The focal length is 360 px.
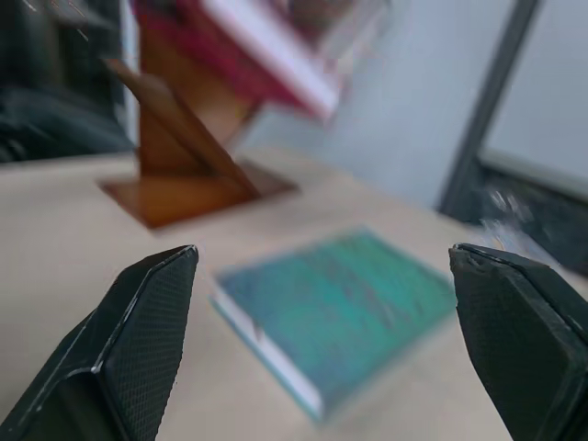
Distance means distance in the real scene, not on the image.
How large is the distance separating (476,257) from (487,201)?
98.3 centimetres

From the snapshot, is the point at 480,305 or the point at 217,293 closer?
the point at 480,305

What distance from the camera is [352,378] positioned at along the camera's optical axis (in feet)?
0.913

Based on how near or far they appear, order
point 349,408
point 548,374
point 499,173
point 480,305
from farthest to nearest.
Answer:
point 499,173 > point 349,408 > point 480,305 > point 548,374

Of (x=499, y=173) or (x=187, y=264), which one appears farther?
(x=499, y=173)

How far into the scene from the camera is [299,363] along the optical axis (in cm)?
28.2

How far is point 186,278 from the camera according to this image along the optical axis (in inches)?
3.73

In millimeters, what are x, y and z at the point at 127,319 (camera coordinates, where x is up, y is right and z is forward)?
(-18, -29, 64)

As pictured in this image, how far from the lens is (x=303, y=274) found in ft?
1.271

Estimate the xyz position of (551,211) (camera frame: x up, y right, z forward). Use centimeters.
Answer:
(1.9, 64.7, 87.6)

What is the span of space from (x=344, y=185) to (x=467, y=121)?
1.136ft

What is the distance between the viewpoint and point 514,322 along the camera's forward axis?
0.071m

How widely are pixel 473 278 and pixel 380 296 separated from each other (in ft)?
0.981

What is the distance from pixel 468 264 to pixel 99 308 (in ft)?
0.278

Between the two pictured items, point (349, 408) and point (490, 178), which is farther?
point (490, 178)

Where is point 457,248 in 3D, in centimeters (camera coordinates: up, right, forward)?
(-0.8, 4.7, 10.0)

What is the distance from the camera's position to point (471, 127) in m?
0.833

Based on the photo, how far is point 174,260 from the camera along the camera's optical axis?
0.285ft

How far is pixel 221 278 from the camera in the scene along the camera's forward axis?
0.357 metres

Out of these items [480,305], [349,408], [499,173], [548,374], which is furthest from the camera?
[499,173]

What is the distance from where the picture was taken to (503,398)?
0.074m

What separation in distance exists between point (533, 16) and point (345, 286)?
0.765 m

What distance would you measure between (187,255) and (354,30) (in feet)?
1.610
